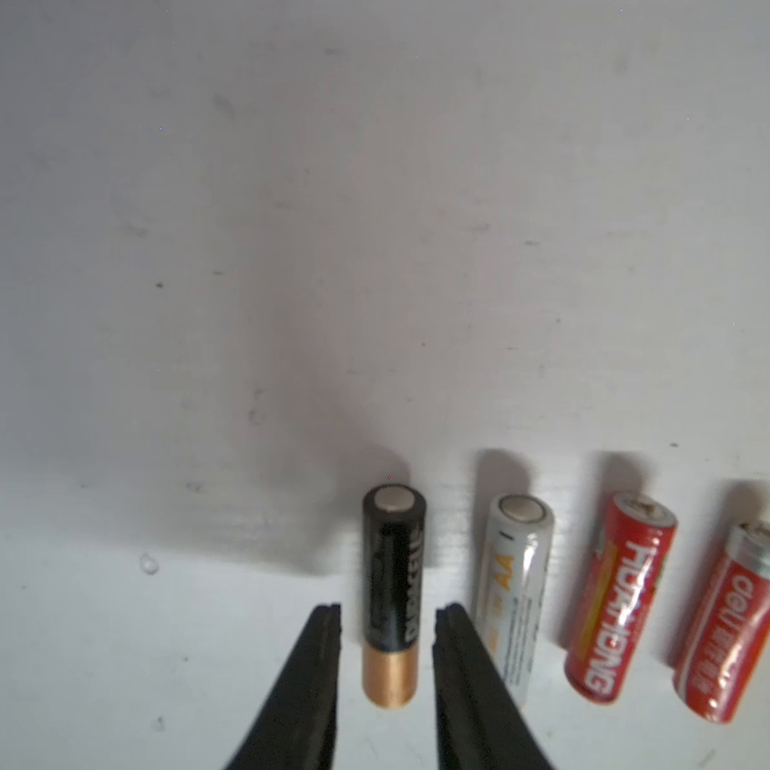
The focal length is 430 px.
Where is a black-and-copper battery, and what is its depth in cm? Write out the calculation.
Location: (394, 506)
Edges: (394, 484), (394, 708)
Apparent size = 708 - 484 = 224 px
Physical size ≈ 5.1 cm
Distance = focal length · physical size / apparent size = 430 · 5.1 / 224 = 9.8 cm
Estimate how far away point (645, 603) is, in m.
0.095
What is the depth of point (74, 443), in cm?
9.2
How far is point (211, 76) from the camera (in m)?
0.075
